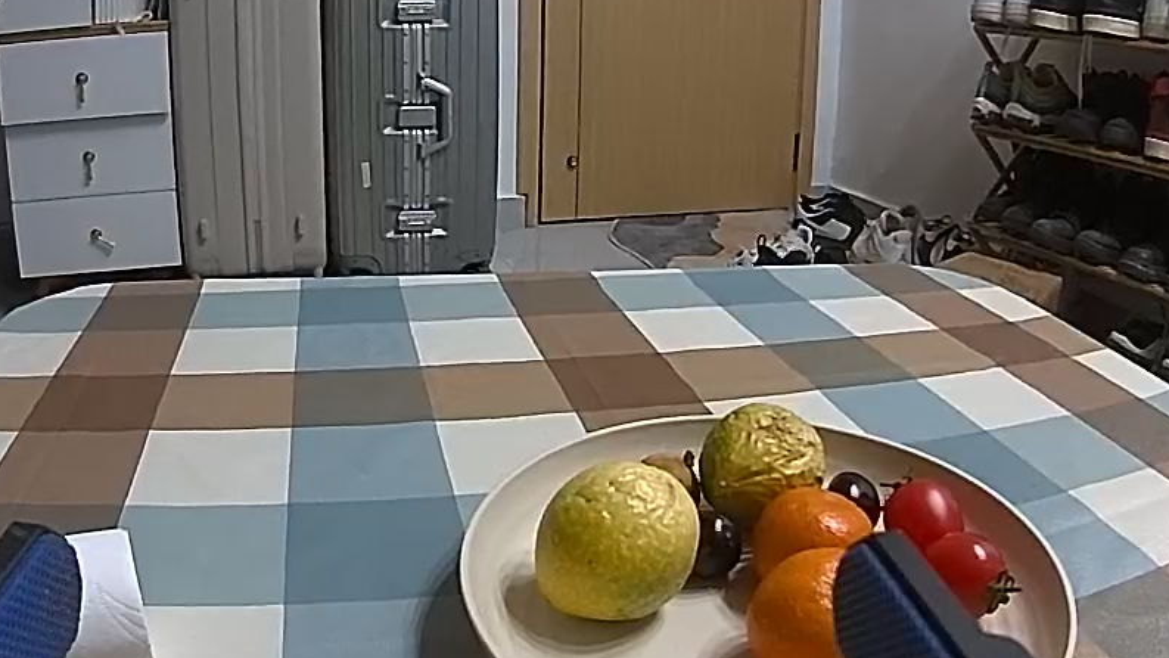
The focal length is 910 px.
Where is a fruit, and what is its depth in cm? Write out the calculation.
Position in the image: (622, 525)
Endpoints: (537, 540), (698, 540)
Apparent span = 698 − 537 = 161 px
Real span ≈ 4.8 cm
Depth = focal length × real span ÷ apparent span = 910 × 4.8 ÷ 161 = 27.1 cm
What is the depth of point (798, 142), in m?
2.61
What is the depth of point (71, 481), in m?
0.35
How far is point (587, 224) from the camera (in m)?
2.50
